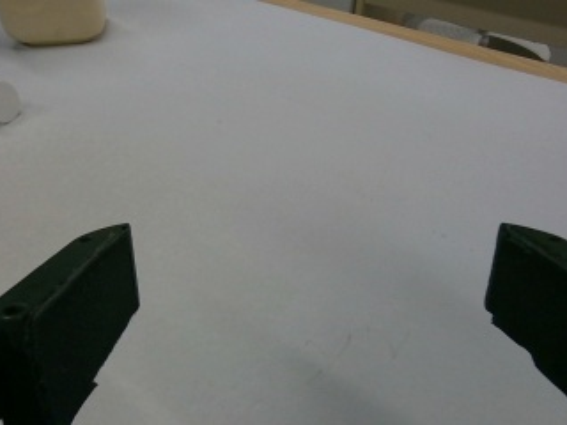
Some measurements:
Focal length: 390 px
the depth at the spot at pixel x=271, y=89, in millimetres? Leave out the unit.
300
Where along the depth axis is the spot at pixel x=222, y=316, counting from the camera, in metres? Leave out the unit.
0.160
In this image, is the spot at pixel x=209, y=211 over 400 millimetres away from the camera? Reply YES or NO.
NO.
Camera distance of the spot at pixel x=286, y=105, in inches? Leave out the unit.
11.2
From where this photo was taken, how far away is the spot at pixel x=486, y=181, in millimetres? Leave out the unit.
230
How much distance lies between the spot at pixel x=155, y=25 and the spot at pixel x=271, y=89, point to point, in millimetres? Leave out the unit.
173
